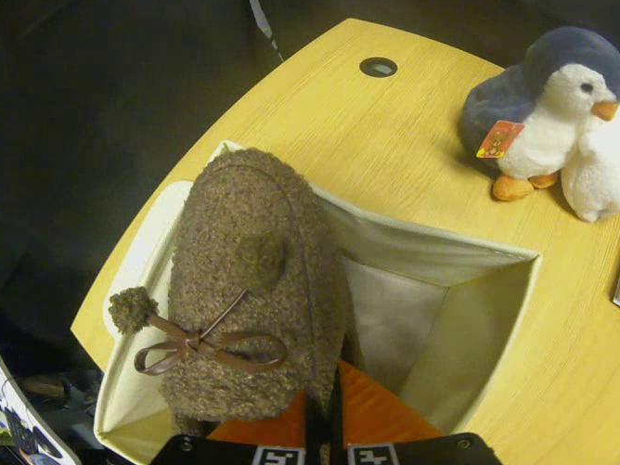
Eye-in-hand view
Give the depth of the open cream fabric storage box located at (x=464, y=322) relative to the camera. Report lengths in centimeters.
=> about 17.3 centimeters
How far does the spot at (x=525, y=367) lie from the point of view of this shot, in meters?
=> about 0.212 meters
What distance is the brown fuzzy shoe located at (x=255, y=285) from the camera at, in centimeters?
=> about 10.5 centimeters
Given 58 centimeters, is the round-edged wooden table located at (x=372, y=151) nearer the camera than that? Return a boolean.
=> true
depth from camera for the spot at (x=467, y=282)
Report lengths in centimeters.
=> about 20.1 centimeters
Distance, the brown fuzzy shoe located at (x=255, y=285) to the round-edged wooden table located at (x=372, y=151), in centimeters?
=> about 27.3 centimeters
